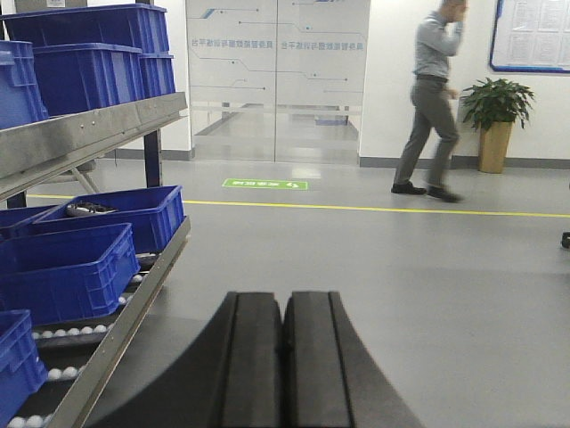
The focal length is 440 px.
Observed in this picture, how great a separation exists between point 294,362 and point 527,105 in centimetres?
525.4

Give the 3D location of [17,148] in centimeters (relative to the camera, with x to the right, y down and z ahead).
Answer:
(-44.1, -8.0, 75.3)

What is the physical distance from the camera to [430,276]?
2.244 meters

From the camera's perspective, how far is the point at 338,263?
7.780 ft

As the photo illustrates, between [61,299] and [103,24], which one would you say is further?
[103,24]

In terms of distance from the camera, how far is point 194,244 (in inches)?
101.89

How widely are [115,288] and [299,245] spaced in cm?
144.3

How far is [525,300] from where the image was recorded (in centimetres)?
202.4

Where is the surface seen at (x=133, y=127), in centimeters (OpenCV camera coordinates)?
(-40.9, -19.3, 126.0)

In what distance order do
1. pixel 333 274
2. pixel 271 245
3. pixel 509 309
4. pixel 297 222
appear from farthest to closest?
pixel 297 222, pixel 271 245, pixel 333 274, pixel 509 309

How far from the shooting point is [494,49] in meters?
4.523

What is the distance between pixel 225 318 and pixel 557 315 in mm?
2236

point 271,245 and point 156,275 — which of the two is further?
point 271,245

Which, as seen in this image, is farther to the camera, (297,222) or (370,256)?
(297,222)

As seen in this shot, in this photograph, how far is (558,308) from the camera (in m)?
1.957

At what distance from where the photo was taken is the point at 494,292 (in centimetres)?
209.6

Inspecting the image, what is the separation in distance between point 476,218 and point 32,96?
9.785ft

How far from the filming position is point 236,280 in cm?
216.6

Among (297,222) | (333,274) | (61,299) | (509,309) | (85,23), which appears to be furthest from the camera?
(297,222)

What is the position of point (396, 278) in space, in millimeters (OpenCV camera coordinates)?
(608, 420, 2217)

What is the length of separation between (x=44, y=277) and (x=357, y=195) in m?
2.784

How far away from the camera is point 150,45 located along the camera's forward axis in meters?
1.519

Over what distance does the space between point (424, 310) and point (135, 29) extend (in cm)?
159.2
